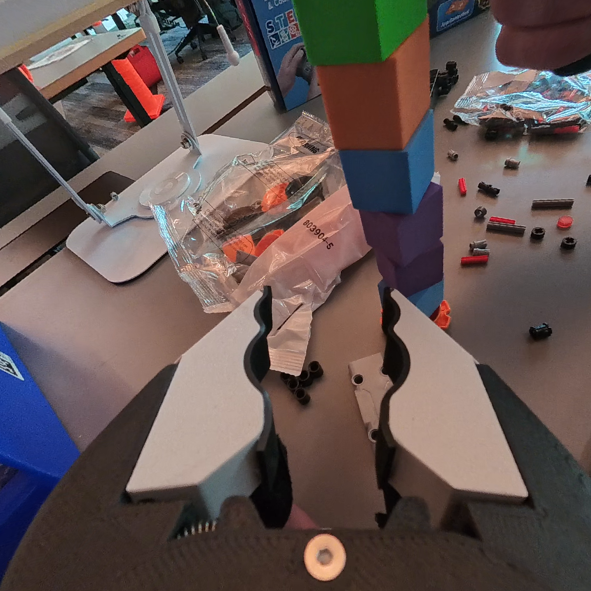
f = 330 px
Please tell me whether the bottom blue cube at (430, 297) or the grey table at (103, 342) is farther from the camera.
grey table
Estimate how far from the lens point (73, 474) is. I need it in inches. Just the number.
2.6
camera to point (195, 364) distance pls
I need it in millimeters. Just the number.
94
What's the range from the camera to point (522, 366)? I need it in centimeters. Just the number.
15.8
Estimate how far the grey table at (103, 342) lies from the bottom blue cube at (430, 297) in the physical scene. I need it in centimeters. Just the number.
25.8
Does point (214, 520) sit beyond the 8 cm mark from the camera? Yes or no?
No
